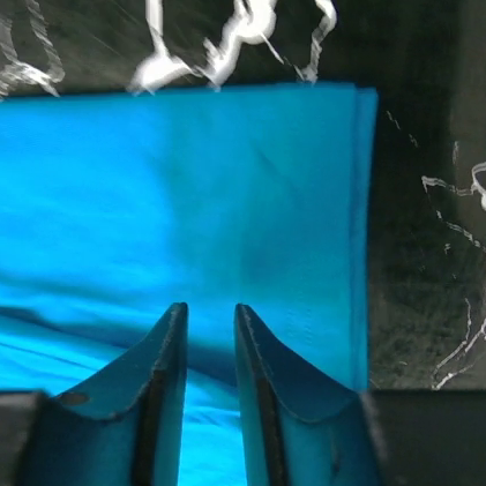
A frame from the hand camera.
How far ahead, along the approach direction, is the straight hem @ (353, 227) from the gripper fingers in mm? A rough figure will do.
16
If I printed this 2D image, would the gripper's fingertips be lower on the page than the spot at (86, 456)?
no
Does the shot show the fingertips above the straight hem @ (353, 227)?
no
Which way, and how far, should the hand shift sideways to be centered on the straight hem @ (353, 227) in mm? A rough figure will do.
46 right
